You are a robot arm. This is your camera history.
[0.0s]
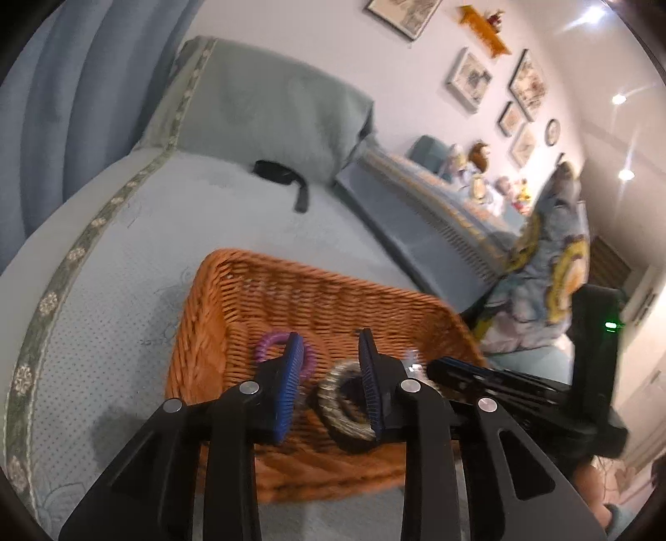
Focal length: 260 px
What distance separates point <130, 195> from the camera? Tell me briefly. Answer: About 33.1 centimeters from the camera.
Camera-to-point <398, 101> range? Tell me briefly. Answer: Approximately 101.3 centimeters.
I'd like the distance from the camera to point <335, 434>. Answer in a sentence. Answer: The camera is 12.8 centimeters from point <335, 434>.
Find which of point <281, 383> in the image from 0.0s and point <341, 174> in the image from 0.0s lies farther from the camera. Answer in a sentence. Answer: Point <341, 174> in the image from 0.0s is deeper.
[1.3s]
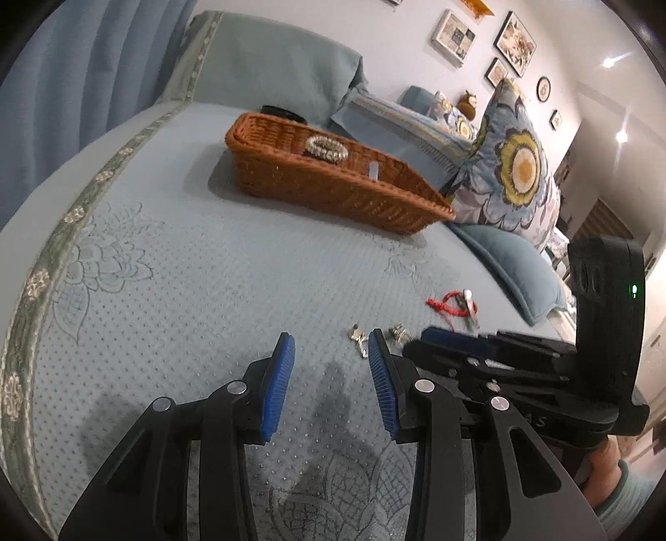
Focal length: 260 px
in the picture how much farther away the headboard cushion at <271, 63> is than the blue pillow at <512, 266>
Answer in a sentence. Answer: Depth difference is 33.4 centimeters.
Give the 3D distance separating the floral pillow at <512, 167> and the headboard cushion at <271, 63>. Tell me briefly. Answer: Looks like 95.2 centimeters.
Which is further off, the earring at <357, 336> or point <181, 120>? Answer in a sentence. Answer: Point <181, 120> sits farther back.
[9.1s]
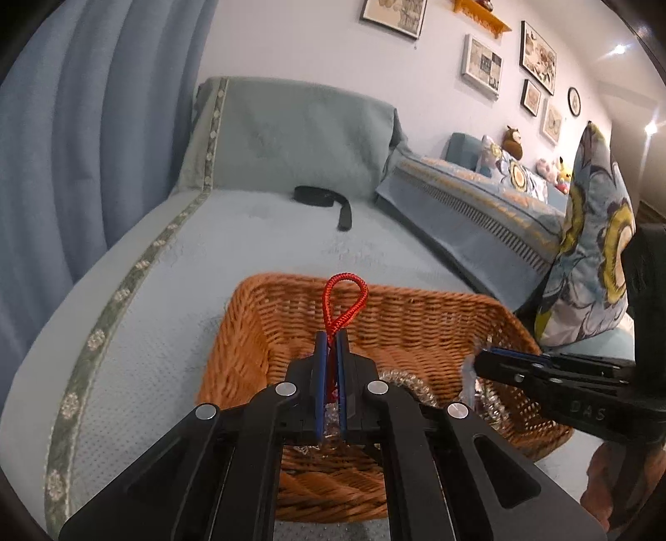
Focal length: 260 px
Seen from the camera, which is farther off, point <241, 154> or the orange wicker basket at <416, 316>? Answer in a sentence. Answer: That's point <241, 154>.
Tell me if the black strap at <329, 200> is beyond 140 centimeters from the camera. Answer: Nope
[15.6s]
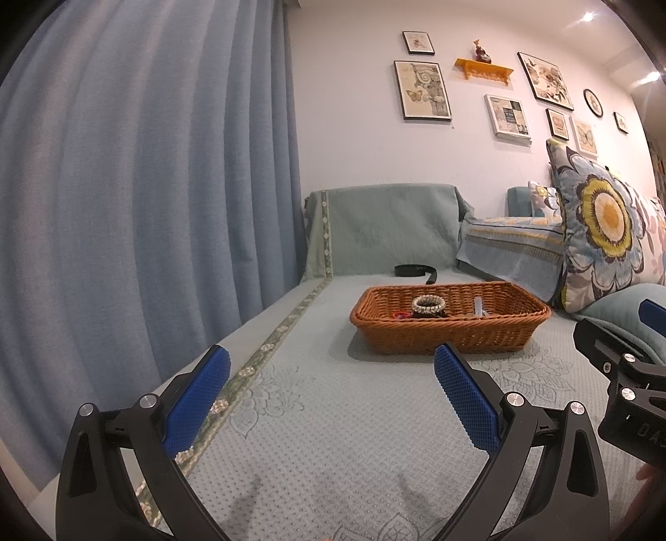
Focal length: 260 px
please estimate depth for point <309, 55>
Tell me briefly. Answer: About 123.2 centimeters.
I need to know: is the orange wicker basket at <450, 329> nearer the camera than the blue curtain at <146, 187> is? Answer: Yep
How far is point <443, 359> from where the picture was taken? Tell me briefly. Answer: Estimated at 9.7 centimeters.
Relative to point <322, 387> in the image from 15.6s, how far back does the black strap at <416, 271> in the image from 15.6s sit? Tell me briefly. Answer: by 76.7 centimeters
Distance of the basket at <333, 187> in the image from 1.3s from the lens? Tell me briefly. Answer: Estimated at 24.7 centimeters.
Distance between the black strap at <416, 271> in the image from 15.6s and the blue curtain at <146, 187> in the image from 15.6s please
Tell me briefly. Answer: Looks like 99.5 centimeters.
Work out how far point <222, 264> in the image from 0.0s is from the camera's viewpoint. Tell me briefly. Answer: 19.5 centimeters from the camera.
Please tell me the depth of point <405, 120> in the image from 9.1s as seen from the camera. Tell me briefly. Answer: Approximately 101.9 centimeters.
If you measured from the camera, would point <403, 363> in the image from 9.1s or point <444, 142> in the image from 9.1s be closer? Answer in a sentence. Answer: I'd say point <403, 363> in the image from 9.1s.
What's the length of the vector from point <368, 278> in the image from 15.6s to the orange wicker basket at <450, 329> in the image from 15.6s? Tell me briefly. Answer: Approximately 77.0 centimeters.
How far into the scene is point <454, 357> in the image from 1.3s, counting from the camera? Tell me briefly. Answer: Depth: 13.8 centimeters.
